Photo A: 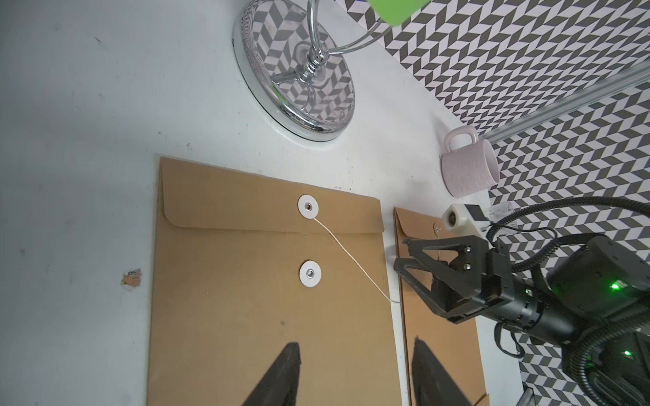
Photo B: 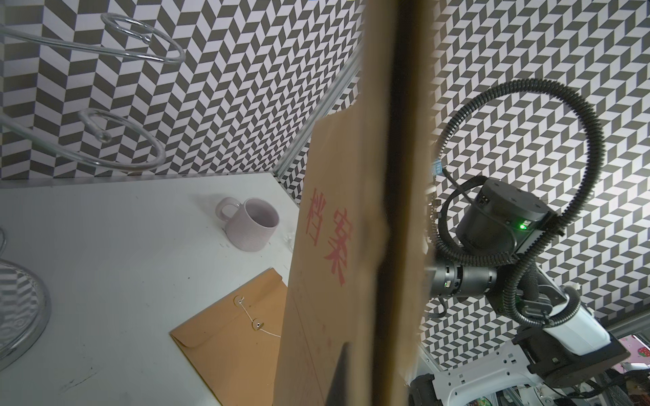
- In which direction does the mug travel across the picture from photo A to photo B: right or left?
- left
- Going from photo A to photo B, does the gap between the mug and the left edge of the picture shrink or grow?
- shrink
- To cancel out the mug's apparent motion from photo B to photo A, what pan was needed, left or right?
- right
